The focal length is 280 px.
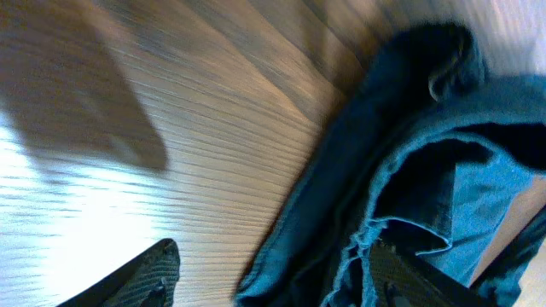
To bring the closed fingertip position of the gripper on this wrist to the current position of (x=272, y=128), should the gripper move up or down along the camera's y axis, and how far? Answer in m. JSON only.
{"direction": "up", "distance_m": 0.045}

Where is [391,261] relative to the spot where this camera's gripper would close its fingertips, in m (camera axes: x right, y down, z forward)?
(0.034, -0.003, -0.017)

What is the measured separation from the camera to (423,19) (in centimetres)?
14.4

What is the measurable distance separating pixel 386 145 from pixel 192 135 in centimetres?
9.9

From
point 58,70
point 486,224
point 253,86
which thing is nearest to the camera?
point 58,70

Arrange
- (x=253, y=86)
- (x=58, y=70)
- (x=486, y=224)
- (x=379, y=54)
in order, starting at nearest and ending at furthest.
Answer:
(x=58, y=70) → (x=253, y=86) → (x=379, y=54) → (x=486, y=224)

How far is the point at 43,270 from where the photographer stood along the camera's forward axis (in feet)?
0.337

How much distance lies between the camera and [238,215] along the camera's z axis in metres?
0.141

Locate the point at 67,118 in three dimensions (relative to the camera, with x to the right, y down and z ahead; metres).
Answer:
(-0.064, -0.011, 0.084)

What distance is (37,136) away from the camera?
8.3cm

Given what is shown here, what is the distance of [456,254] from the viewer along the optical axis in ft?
0.805

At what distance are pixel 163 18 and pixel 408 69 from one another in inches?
4.66

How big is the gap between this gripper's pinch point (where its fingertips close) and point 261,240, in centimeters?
6.7

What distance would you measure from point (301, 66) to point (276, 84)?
0.014m

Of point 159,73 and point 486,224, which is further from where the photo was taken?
point 486,224

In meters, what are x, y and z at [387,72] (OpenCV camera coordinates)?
(0.058, -0.042, 0.142)

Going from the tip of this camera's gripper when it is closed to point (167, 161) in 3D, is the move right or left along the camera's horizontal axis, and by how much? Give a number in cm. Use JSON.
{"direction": "left", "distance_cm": 4.1}

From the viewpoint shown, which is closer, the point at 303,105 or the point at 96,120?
the point at 96,120

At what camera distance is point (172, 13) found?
0.281ft

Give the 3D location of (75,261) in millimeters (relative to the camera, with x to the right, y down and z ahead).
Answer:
(-78, 42, 107)

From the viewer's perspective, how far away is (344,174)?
0.512 ft

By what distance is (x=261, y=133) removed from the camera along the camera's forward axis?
4.93 inches

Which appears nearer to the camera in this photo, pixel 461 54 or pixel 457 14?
pixel 461 54

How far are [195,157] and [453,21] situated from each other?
161 mm

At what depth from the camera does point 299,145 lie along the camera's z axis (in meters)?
0.140

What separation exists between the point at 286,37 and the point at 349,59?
3.8 cm

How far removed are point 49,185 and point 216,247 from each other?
3.12 inches
